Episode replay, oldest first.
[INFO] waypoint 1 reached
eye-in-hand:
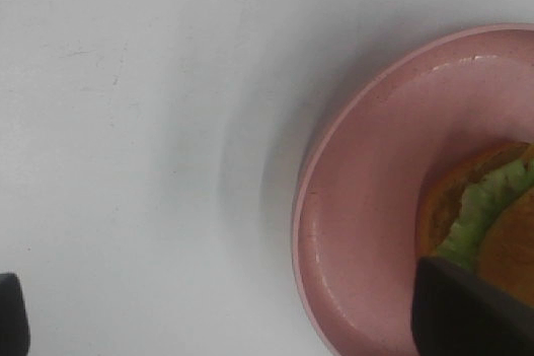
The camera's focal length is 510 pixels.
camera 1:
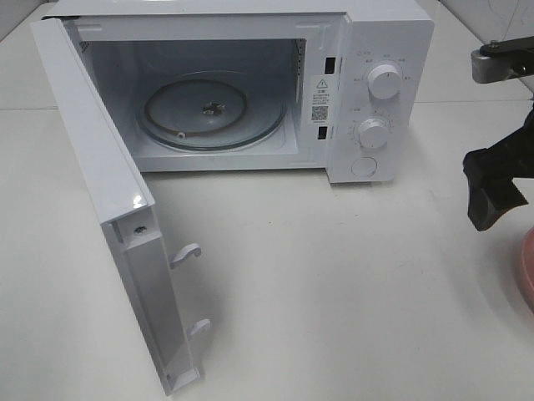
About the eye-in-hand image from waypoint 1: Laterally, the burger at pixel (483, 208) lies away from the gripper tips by 128 millimetres to the right.
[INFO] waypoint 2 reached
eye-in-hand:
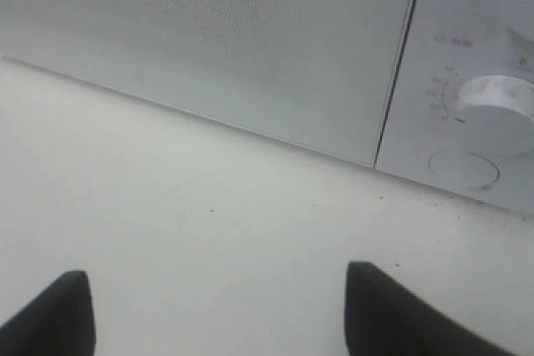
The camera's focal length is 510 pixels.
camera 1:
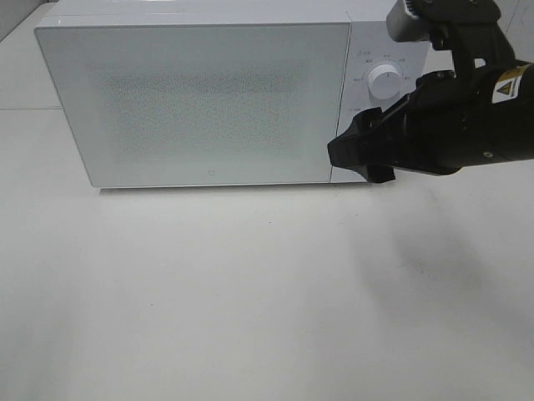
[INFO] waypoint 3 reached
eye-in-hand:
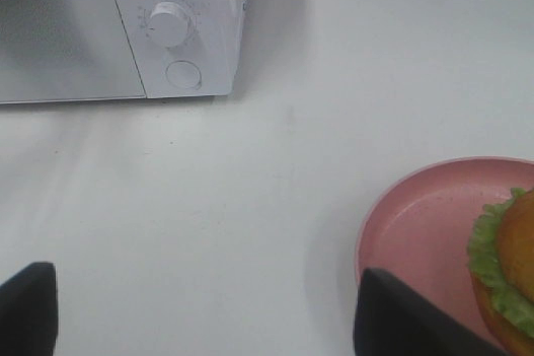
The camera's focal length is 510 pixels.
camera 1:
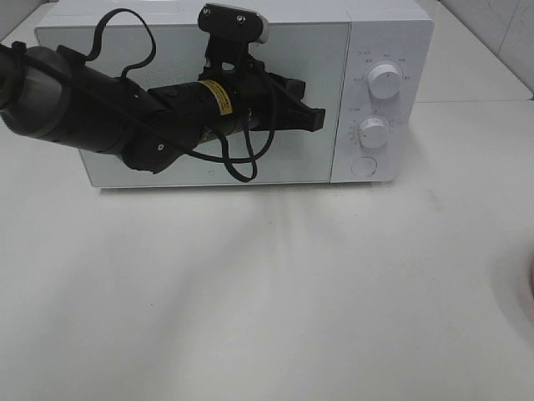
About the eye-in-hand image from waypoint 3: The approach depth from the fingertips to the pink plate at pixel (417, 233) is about 237 millimetres.
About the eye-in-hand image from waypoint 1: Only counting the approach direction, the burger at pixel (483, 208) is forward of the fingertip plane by 109 millimetres.
